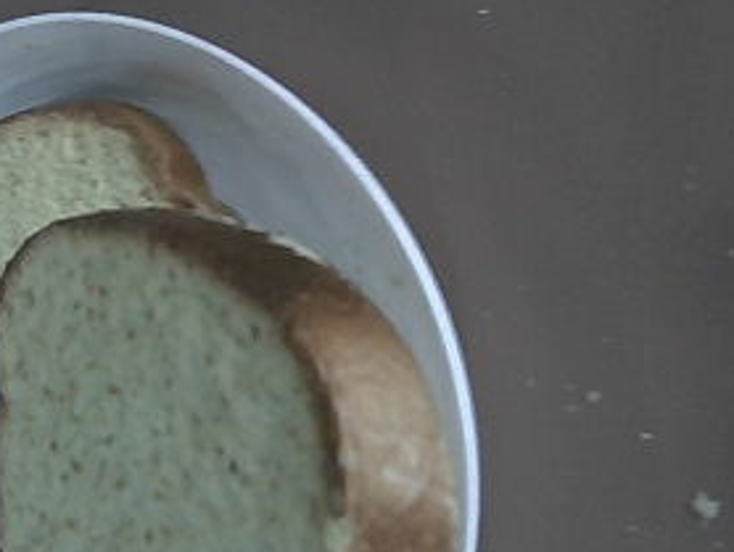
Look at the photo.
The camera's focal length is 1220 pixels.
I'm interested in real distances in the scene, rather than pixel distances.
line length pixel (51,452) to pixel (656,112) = 14.4 cm
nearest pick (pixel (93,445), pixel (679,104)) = Pixel (93,445)
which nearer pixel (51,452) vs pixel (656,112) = Pixel (51,452)
